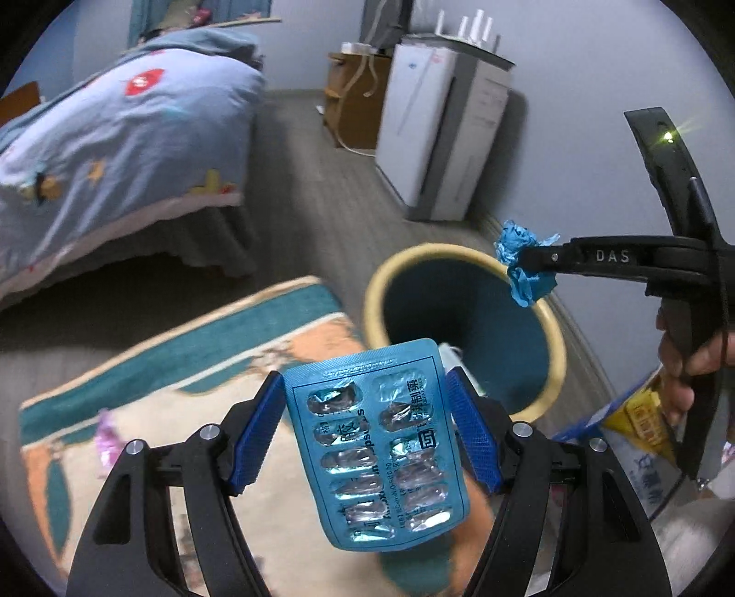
Q1. How far off is pixel (151,199) from whoever took this picture? Tell me briefly.
A1. Pixel (151,199) is at a depth of 30.8 cm.

Q2. Check whether pixel (603,281) lies at a greater depth than pixel (437,529). Reply YES or NO.
A2. YES

Q3. What's the camera's distance to the patterned rug at (193,368)? Tell me briefly.
A3. The patterned rug at (193,368) has a depth from the camera of 25.1 cm.

Q4. Does pixel (340,95) appear closer to the camera than pixel (413,110) in this picture? Reply YES or NO.
A4. NO

Q5. What's the range from the camera to pixel (195,257)? Tell me briefly.
A5. From the viewpoint of this photo, pixel (195,257) is 45.7 cm away.

Q6. What distance is pixel (443,522) from the camera at? Tell me briefly.
A6. Measured from the camera, pixel (443,522) is 9.5 cm away.

Q7. Estimate, in the real 3D scene, the distance from the patterned rug at (193,368) to pixel (413,110). Tell me briefly.
A7. A straight line from the patterned rug at (193,368) to pixel (413,110) would be 85.4 cm long.

